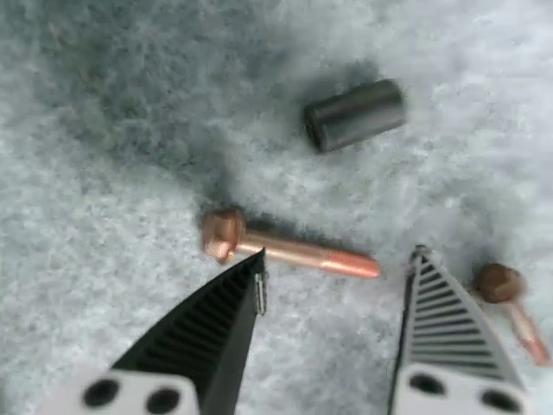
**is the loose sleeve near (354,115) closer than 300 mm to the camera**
yes

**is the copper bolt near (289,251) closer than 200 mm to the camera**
yes

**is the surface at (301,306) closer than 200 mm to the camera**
yes

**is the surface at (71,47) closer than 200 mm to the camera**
yes

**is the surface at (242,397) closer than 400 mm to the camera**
yes

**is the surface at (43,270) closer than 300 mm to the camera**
yes

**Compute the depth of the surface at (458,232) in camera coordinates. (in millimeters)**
177 mm

